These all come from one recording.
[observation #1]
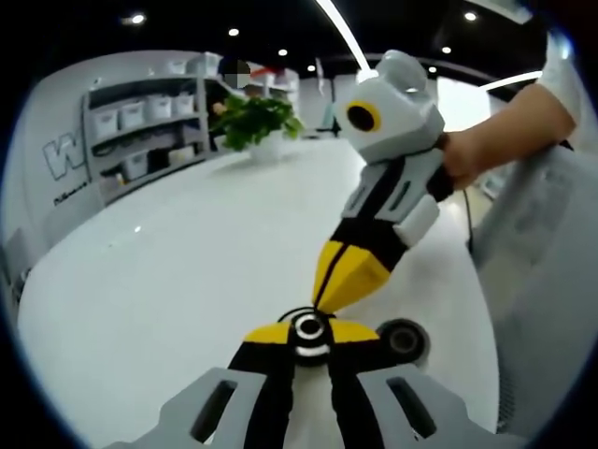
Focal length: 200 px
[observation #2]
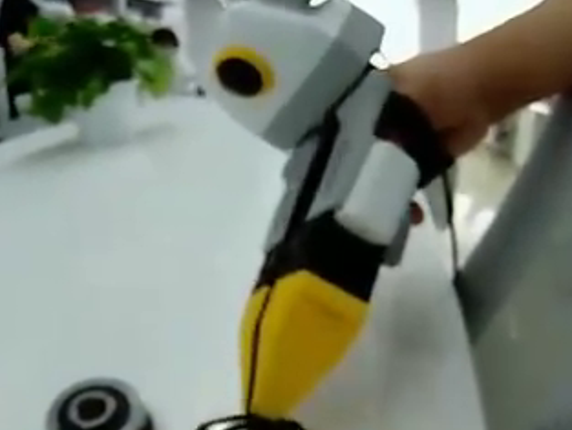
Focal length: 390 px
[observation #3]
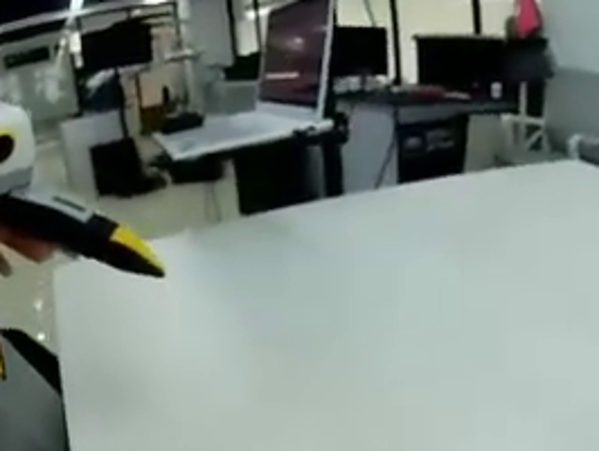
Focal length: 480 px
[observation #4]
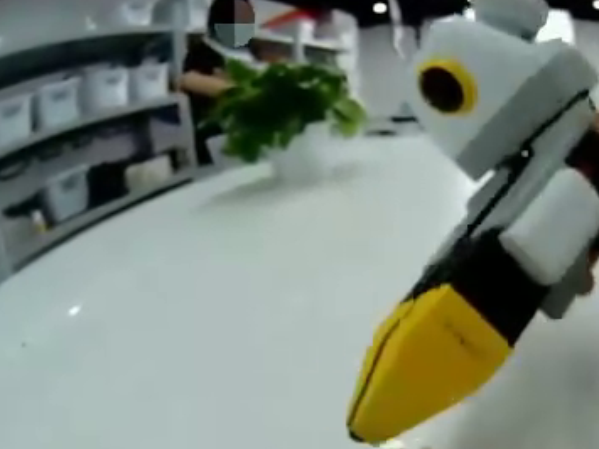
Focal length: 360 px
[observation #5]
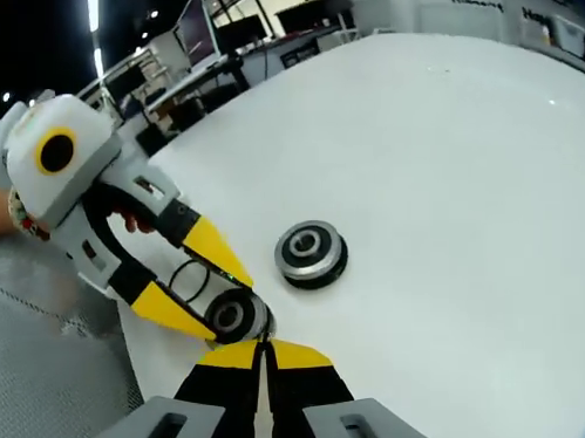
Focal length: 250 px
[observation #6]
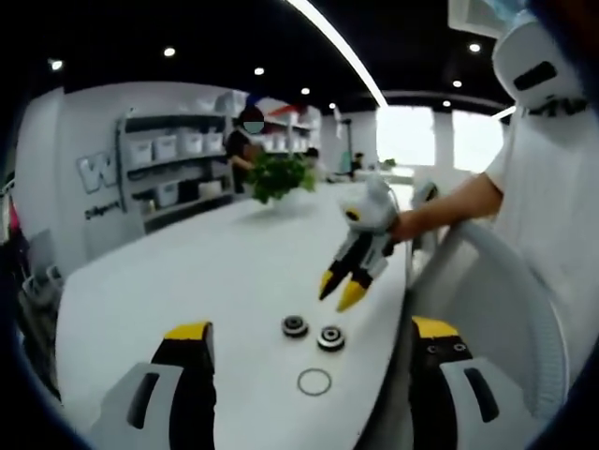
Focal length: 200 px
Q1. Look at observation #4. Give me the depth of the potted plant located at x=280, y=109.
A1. 717 millimeters

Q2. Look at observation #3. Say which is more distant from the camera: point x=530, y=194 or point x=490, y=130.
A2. Point x=490, y=130

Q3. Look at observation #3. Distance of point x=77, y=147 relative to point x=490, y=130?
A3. 2959 millimeters

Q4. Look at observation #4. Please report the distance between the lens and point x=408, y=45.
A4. 4524 millimeters

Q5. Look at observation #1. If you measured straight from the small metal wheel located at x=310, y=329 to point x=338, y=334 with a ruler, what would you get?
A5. 34 millimeters

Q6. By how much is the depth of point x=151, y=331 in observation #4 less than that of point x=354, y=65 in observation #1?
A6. 3386 millimeters

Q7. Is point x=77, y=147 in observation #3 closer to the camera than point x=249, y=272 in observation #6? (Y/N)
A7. N

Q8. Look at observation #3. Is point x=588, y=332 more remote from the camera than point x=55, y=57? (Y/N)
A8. N

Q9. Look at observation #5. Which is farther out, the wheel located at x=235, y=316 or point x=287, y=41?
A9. Point x=287, y=41

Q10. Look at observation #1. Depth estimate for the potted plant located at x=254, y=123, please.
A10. 630 millimeters

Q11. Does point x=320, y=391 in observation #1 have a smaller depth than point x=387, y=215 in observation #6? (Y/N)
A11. Y

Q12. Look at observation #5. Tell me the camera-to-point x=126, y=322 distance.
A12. 184 millimeters

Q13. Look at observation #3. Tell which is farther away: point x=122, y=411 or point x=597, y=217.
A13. Point x=597, y=217

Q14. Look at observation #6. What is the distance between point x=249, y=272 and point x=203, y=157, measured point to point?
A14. 2432 millimeters

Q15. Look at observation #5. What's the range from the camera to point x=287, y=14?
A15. 2272 millimeters

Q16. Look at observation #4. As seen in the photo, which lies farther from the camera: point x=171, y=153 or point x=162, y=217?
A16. Point x=171, y=153

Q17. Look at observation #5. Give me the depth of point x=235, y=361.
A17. 78 millimeters

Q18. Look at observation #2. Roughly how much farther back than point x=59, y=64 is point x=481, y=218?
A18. 1976 millimeters

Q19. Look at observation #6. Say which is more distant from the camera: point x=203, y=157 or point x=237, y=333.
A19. Point x=203, y=157

